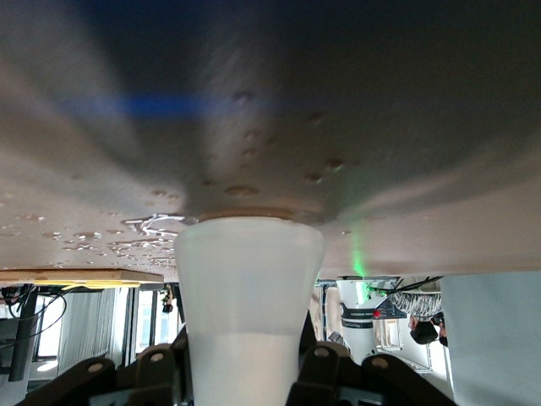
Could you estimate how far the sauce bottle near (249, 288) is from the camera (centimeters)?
It's 11.8 cm away.

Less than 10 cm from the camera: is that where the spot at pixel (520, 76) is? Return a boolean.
true

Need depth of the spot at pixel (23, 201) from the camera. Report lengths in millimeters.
It's roughly 109 mm from the lens.

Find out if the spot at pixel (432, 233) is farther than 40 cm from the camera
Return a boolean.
false

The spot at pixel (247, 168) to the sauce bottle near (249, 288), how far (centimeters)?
Best guess: 5.4 cm.

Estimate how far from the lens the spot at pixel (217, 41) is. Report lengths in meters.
The spot at pixel (217, 41) sits about 0.041 m away.

